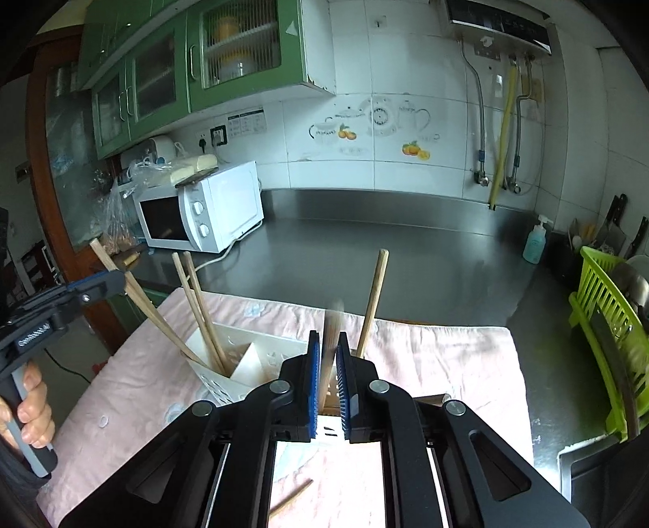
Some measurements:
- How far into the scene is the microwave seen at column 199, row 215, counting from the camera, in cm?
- about 67.4 centimeters
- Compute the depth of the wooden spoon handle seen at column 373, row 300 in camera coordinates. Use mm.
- about 206 millimeters
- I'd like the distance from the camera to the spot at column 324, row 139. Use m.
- about 0.801 meters
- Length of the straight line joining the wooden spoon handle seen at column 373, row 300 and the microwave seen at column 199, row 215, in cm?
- about 66.0 centimeters
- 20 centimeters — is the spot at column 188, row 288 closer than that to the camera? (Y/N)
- N
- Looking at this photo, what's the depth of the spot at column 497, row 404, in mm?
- about 274 millimeters
